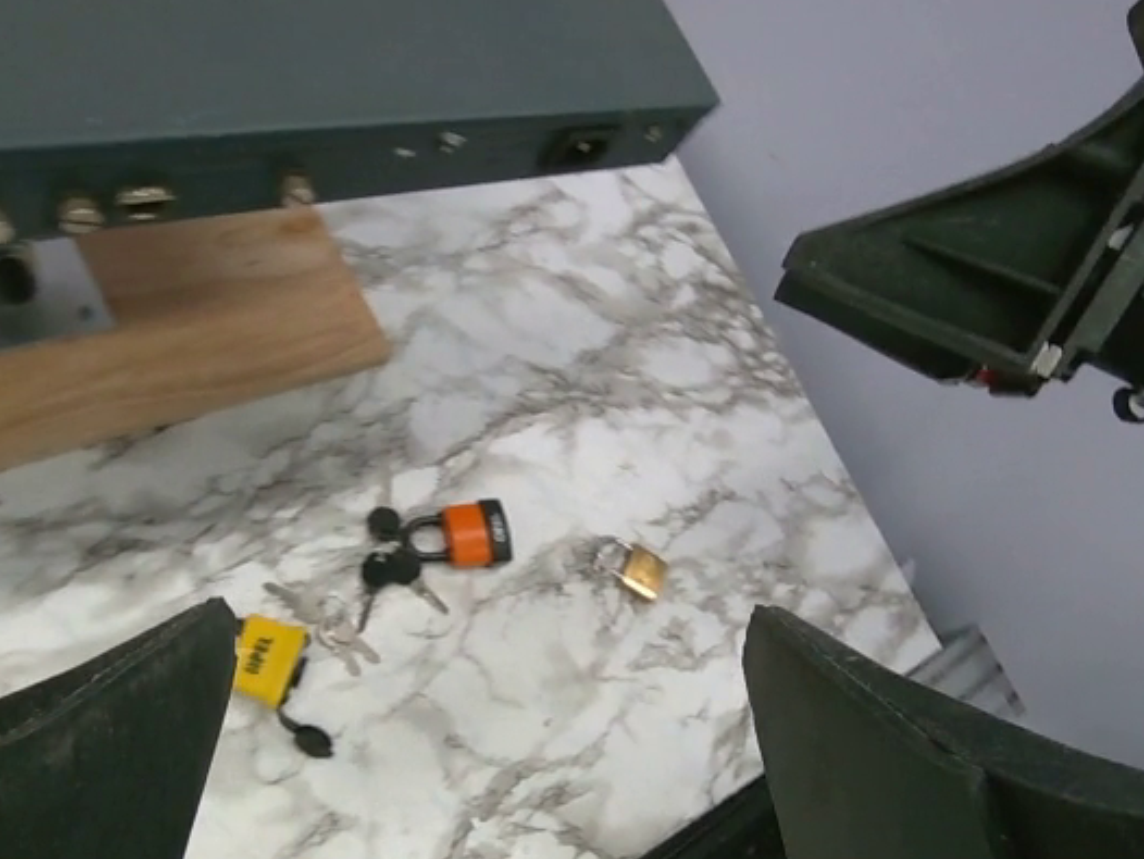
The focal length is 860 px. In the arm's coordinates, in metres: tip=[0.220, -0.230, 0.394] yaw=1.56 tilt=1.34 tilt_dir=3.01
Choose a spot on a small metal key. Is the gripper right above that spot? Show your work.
Small metal key: pixel (405, 568)
Spot straight below the gripper: (194, 822)
Offset right in the picture ~ 0.107 m
Offset up in the picture ~ 0.162 m
Picture right, in the arm's axes = (cos(yaw), sin(yaw)) = (cos(1.56), sin(1.56)) = (0.011, 1.000)
Picture up, in the arm's axes = (-sin(yaw), cos(yaw)) = (-1.000, 0.011)
Move = offset right * picture right + offset up * picture up = 0.107 * (0.011, 1.000) + 0.162 * (-1.000, 0.011) = (-0.161, 0.109) m
New position = tip + move = (0.220, -0.230) + (-0.161, 0.109) = (0.059, -0.121) m
Distance to move = sqrt((-0.161)**2 + 0.109**2) = 0.194 m
Lined up (within 0.02 m)? 0.194 >= 0.02, so no
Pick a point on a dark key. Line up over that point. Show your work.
Dark key: pixel (386, 525)
Spot straight below the gripper: (194, 822)
Offset right in the picture ~ 0.092 m
Offset up in the picture ~ 0.191 m
Picture right, in the arm's axes = (cos(yaw), sin(yaw)) = (cos(1.56), sin(1.56)) = (0.011, 1.000)
Picture up, in the arm's axes = (-sin(yaw), cos(yaw)) = (-1.000, 0.011)
Move = offset right * picture right + offset up * picture up = 0.092 * (0.011, 1.000) + 0.191 * (-1.000, 0.011) = (-0.190, 0.094) m
New position = tip + move = (0.220, -0.230) + (-0.190, 0.094) = (0.030, -0.136) m
Distance to move = sqrt((-0.190)**2 + 0.094**2) = 0.212 m
Lined up before moving (within 0.02 m)? 0.212 >= 0.02, so no
